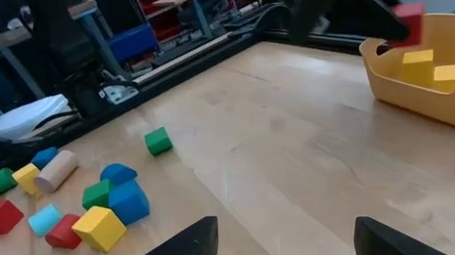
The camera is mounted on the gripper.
In the gripper's forward direction, the gap from the tips to the green cube near (158, 139) measures 30.9 centimetres.
The red block near (1, 216) appears at a camera distance of 38.1 centimetres.
Compared with the fingertips, the red block near (1, 216) sits off to the side by 31.8 centimetres left.
The side of the gripper that the green cube near (158, 139) is on is the left.
